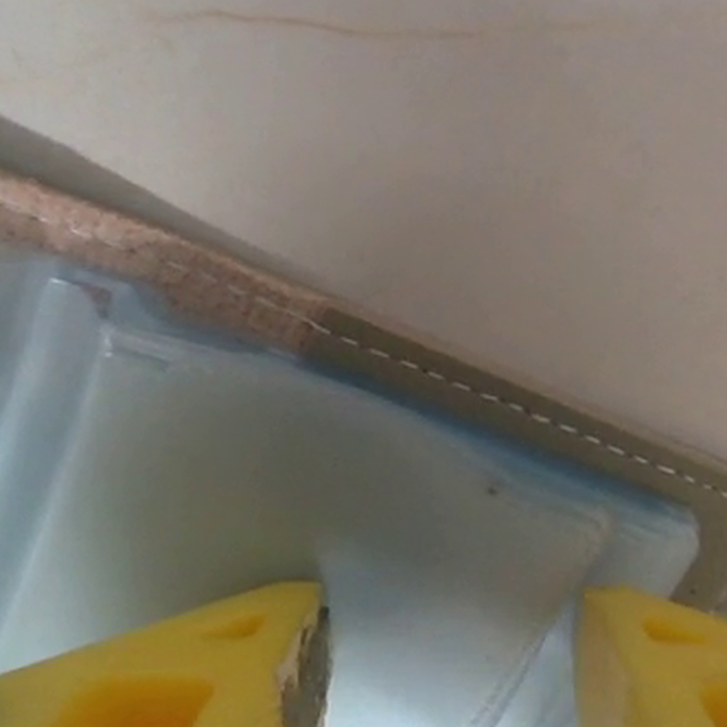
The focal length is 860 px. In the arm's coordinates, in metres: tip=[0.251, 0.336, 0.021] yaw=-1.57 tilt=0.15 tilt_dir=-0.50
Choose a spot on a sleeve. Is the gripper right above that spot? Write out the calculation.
Sleeve: at (401, 504)
Going straight down, the gripper lands at: (452, 623)
Gap right in the picture ≈ -0.006 m
Gap up in the picture ≈ 0.015 m
Picture right, in the arm's axes = (cos(yaw), sin(yaw)) = (cos(-1.57), sin(-1.57)) = (0.001, -1.000)
Picture up, in the arm's axes = (-sin(yaw), cos(yaw)) = (1.000, 0.001)
Move = gap right · picture right + gap up · picture up = -0.006 · (0.001, -1.000) + 0.015 · (1.000, 0.001) = (0.015, 0.006) m
Target = tip + move = (0.251, 0.336) + (0.015, 0.006) = (0.266, 0.342) m
Length of the move = √(0.015² + 0.006²) = 0.016 m
Lined up (within 0.02 m)? 0.016 < 0.02, so yes
